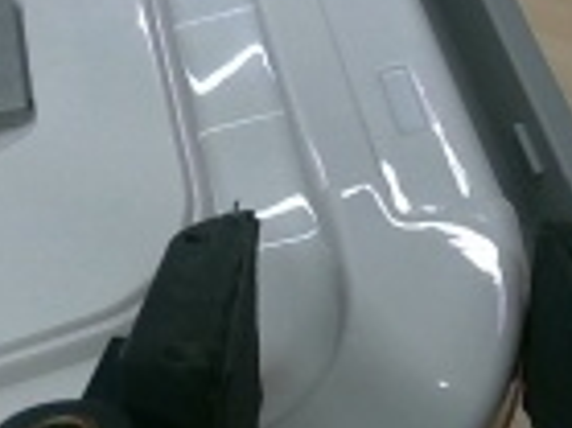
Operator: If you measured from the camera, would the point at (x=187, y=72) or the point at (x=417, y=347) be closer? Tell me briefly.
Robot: The point at (x=417, y=347), by the look of it.
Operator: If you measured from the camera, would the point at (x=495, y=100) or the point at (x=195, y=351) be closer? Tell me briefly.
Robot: The point at (x=195, y=351), by the look of it.
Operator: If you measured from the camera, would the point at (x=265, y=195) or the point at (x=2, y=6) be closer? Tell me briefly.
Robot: The point at (x=265, y=195), by the look of it.
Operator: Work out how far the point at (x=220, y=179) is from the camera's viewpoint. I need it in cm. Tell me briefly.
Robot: 10.7 centimeters from the camera.
